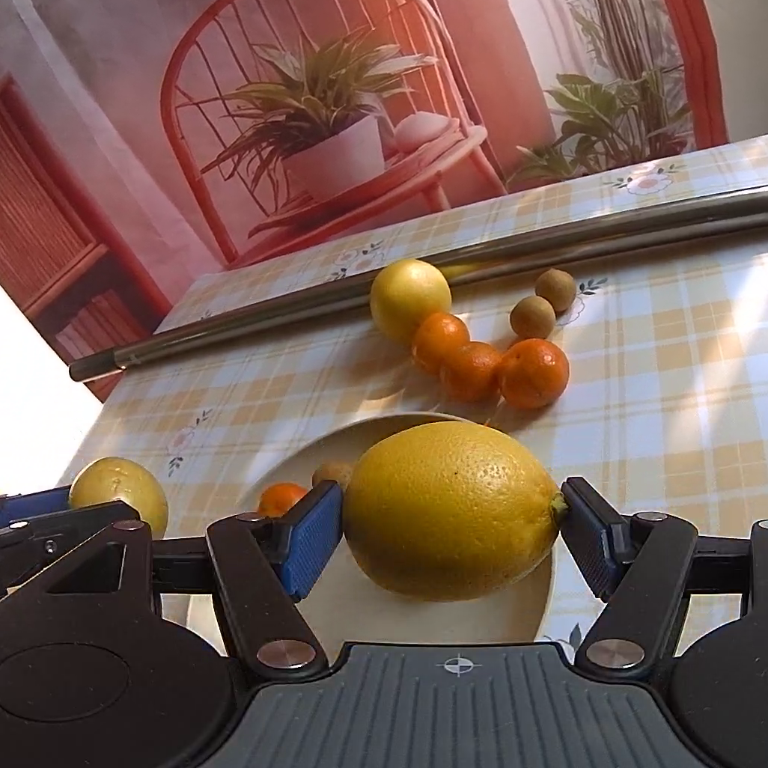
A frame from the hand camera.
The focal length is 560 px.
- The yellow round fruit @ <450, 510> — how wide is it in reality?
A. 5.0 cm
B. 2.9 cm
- A
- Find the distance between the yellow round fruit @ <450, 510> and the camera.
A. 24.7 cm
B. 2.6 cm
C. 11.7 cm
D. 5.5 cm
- C
